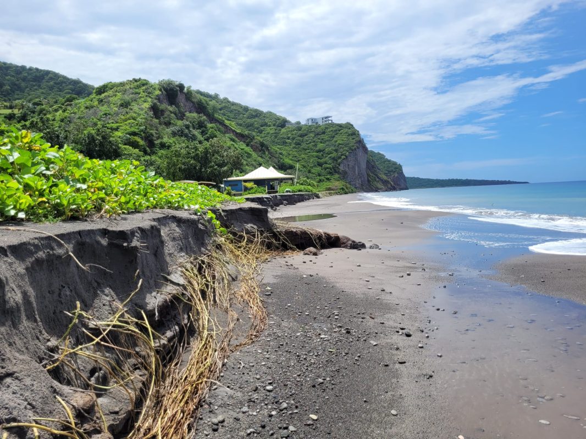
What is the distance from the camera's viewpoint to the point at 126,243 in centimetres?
358

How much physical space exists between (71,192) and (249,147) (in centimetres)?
6455

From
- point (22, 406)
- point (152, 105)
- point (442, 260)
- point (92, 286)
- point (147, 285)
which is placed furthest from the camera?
point (152, 105)

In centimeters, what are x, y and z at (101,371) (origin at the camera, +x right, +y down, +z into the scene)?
(-146, 117, 282)

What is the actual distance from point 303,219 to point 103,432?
19825mm

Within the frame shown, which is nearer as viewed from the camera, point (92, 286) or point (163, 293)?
point (92, 286)

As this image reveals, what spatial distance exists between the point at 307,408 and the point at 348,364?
91 centimetres

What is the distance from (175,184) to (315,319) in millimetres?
4588

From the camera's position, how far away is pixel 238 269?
7.09 m

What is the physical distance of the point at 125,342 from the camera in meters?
3.19

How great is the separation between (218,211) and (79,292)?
534cm

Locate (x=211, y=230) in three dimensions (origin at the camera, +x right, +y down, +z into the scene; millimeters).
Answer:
(-1580, 220, 7188)

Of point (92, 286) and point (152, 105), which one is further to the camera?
point (152, 105)

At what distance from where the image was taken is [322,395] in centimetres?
355

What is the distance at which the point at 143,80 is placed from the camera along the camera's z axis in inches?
2287

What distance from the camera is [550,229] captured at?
50.6 feet

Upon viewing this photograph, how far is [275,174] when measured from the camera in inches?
1585

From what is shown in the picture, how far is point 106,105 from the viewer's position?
165 ft

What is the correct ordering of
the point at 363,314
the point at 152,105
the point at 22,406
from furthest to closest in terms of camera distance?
the point at 152,105 > the point at 363,314 > the point at 22,406

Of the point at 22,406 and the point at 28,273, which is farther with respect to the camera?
the point at 28,273

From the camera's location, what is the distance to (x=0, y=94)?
2842 inches

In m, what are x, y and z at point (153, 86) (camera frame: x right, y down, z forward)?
(-21.30, -20.21, 56.16)

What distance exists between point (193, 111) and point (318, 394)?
66378 millimetres
